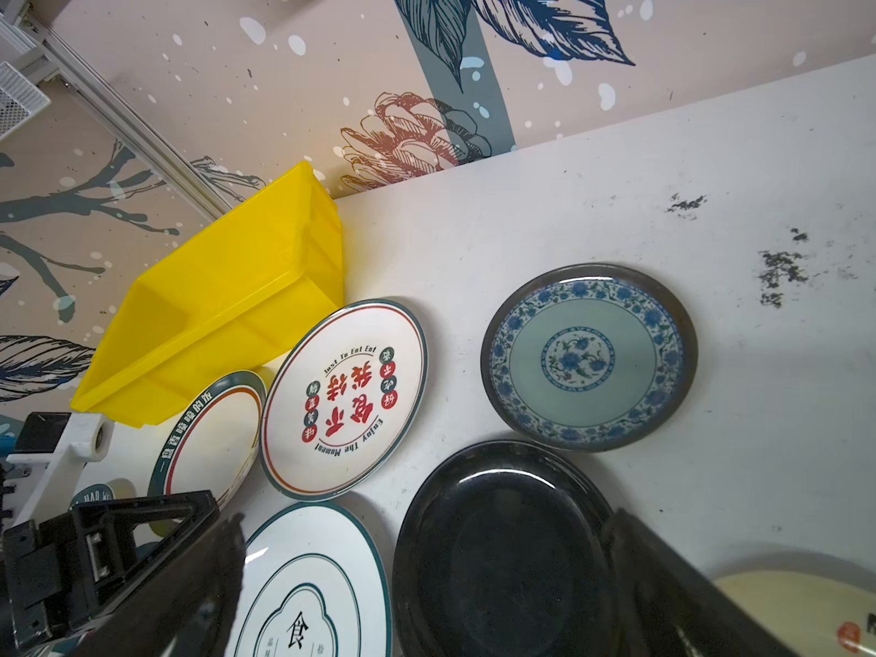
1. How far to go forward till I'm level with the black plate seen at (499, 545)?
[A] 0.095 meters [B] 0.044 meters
A
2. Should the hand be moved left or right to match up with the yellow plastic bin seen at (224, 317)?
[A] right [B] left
B
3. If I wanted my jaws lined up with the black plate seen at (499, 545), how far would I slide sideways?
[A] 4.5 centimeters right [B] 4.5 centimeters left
A
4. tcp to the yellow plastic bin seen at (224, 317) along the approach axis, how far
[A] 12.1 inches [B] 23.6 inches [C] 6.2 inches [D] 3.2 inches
A
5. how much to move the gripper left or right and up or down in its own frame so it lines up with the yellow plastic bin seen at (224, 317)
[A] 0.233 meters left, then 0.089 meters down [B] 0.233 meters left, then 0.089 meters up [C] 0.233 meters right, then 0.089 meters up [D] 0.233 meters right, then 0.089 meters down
A
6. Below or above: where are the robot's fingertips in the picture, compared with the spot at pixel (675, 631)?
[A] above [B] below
A
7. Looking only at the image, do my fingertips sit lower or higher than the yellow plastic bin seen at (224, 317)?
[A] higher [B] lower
B
